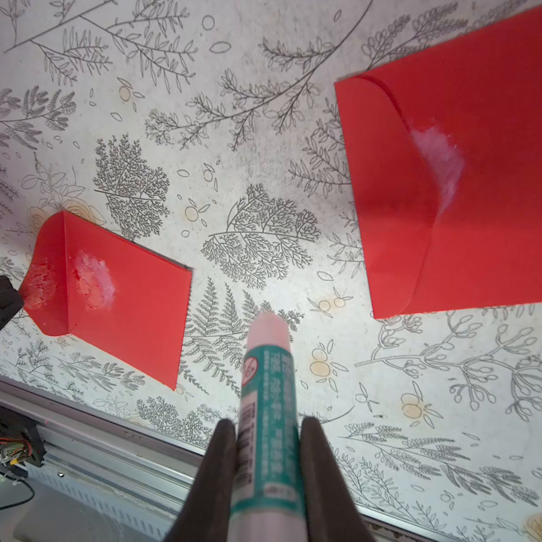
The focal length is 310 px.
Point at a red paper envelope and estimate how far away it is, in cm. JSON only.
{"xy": [101, 290], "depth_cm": 22.1}
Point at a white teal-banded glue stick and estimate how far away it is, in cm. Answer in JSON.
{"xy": [267, 512], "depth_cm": 6.4}
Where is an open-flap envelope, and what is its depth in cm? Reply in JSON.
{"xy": [507, 134], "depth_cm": 11.8}
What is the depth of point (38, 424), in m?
0.324
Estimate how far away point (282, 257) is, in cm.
16.8
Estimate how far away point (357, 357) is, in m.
0.173
